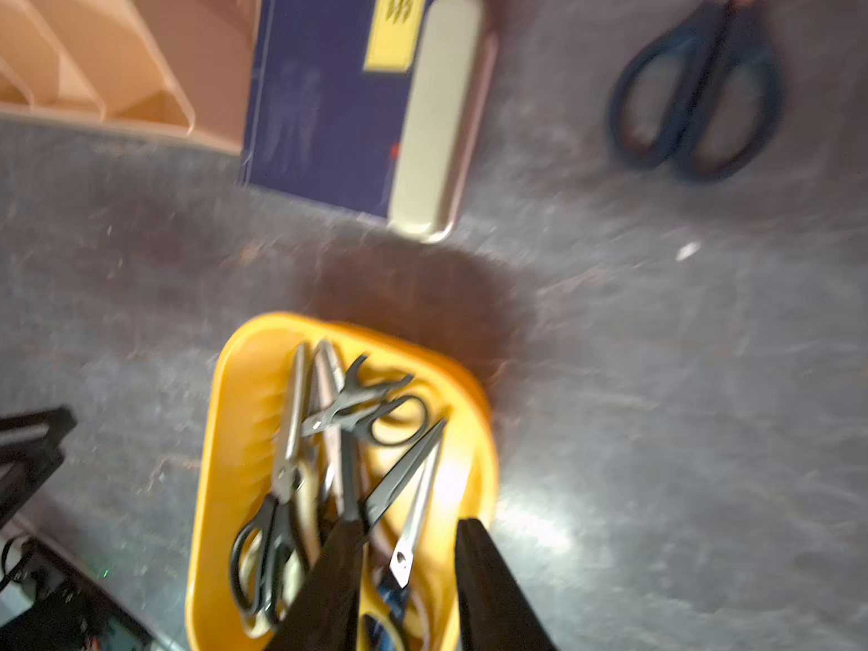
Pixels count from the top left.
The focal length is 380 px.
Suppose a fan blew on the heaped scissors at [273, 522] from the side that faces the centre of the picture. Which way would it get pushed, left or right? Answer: Left.
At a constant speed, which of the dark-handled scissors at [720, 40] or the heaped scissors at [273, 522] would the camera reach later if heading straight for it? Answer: The heaped scissors.
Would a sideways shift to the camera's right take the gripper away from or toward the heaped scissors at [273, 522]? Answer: Away from.
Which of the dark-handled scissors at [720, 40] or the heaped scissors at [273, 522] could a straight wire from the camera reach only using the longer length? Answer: The heaped scissors.
